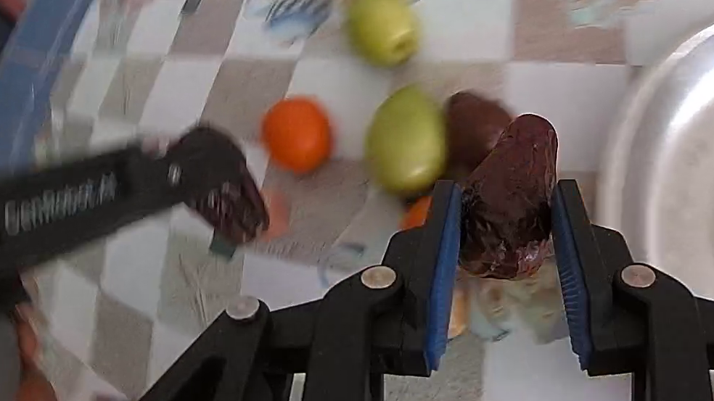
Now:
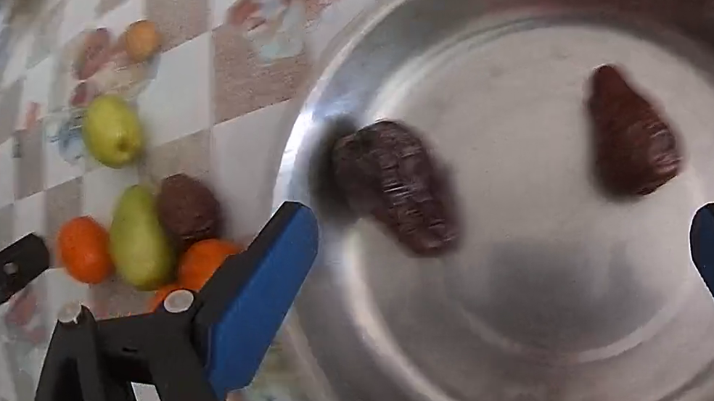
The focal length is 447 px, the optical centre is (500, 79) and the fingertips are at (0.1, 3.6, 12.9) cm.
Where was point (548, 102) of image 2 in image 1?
out of view
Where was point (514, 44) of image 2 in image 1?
out of view
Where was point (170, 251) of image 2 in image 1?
[443, 161]
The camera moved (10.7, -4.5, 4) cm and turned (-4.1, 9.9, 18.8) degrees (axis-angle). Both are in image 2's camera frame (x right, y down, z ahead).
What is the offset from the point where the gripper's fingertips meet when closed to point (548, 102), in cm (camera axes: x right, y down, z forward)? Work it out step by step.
Same point in image 1: out of view, so can't triangulate
Depth ≈ 18.8 cm
Right of the camera = (x − centre x) × depth ÷ focal length = (548 − 500) × 18.8 ÷ 447 = 2.0 cm
Down from the camera = (y − centre y) × depth ÷ focal length = (102 − 79) × 18.8 ÷ 447 = 1.0 cm
Offset = (right, down, depth) − fingertips = (2.0, 1.0, 18.8) − (0.1, 3.6, 12.9) = (1.9, -2.6, 5.9) cm
Between the fingers? no
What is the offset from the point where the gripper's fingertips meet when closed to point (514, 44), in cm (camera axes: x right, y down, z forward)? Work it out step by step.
Same point in image 1: out of view, so can't triangulate
Depth ≈ 19.7 cm
Right of the camera = (x − centre x) × depth ÷ focal length = (514 − 500) × 19.7 ÷ 447 = 0.6 cm
Down from the camera = (y − centre y) × depth ÷ focal length = (44 − 79) × 19.7 ÷ 447 = -1.5 cm
Offset = (right, down, depth) − fingertips = (0.6, -1.5, 19.7) − (0.1, 3.6, 12.9) = (0.5, -5.1, 6.8) cm
Between the fingers? no
